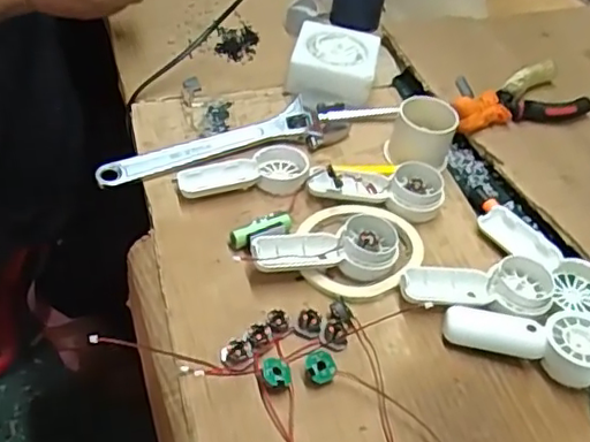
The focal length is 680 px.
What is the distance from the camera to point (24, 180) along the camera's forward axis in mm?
810

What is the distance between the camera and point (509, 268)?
1.731 feet

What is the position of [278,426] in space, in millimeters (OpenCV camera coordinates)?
(-11, 129, 435)

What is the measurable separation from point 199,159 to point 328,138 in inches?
4.90

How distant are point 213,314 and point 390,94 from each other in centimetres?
33.3

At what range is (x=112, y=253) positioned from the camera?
1.189m

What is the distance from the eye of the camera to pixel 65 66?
701 mm

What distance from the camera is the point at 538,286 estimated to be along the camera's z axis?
20.53 inches

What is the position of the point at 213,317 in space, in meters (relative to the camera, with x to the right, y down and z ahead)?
(-0.058, 0.068, 0.481)

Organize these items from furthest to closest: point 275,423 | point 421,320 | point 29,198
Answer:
1. point 29,198
2. point 421,320
3. point 275,423

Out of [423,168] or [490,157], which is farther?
[490,157]

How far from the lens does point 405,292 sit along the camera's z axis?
50.5 cm

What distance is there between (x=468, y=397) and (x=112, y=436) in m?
0.823

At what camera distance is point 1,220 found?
0.862 meters

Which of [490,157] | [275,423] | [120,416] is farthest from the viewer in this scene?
[120,416]

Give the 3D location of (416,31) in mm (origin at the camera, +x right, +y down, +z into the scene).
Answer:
(132, -208, 745)

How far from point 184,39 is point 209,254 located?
285 millimetres

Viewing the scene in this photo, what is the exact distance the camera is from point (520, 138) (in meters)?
0.656

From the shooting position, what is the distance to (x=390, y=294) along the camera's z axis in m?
0.514

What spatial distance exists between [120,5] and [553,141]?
1.430 ft

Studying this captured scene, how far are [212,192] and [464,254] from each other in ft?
0.689

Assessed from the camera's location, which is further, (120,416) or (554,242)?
(120,416)

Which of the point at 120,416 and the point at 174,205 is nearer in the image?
the point at 174,205
